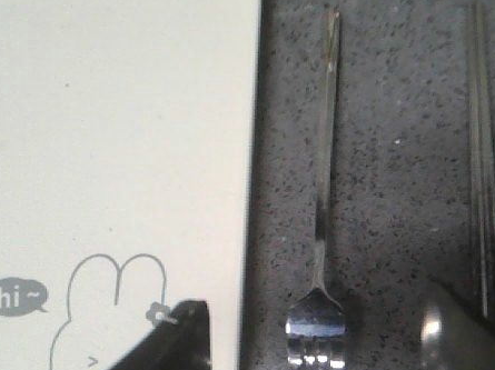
- Which side of the fork at [316, 328] would I tap, left or right as seen in the image, to move it closer to the printed drawing at [116, 302]?
= right
- If I exchange the positions of the fork at [316, 328] and the printed drawing at [116, 302], which way does the fork at [316, 328] travel in this photo, left or right?
= left
